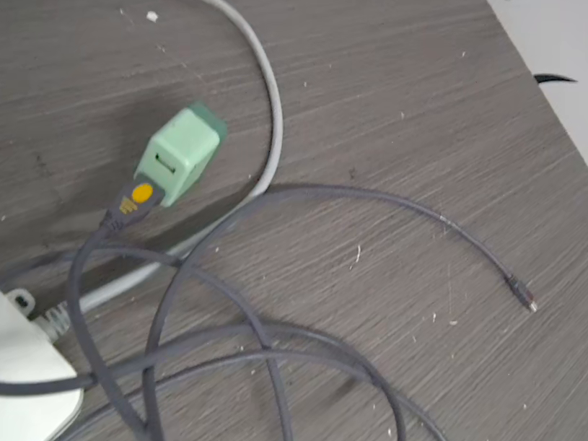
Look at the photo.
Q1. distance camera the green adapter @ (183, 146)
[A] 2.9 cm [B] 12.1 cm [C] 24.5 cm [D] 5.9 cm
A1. C

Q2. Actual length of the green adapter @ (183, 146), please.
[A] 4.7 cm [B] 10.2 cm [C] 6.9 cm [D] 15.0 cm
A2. A

